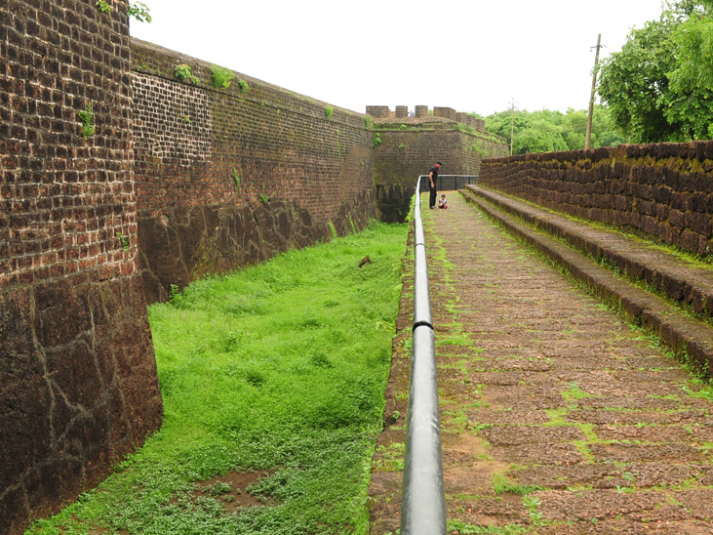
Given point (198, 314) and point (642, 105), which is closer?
point (198, 314)

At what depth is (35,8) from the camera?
554 centimetres

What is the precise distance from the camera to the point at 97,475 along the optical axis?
587cm

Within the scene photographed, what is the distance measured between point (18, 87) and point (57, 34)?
79 centimetres

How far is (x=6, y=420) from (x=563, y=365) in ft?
12.3

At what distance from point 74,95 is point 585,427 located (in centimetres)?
507

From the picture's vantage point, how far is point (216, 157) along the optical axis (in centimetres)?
1460

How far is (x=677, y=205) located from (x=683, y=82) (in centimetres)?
1909

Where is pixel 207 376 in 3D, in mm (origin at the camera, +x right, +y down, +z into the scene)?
(-1700, 1251, 8066)

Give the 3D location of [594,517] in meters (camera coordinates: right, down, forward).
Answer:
(0.83, 0.87, 2.34)

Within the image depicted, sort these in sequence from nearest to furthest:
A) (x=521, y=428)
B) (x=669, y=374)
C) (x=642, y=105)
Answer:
(x=521, y=428)
(x=669, y=374)
(x=642, y=105)

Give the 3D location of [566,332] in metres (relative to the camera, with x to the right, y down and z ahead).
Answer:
(1.47, 0.45, 4.72)

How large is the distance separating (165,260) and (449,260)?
6.06 metres

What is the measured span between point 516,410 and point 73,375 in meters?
3.92

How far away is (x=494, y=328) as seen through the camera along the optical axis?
492 centimetres

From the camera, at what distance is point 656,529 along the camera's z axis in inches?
88.2

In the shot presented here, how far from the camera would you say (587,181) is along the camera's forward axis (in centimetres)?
958

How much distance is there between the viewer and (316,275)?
1630cm

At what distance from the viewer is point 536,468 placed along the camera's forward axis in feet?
8.94

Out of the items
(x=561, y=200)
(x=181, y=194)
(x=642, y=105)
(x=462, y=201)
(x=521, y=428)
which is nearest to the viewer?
(x=521, y=428)

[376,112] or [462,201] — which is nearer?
[462,201]

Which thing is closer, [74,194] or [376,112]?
[74,194]

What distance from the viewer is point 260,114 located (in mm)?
17180
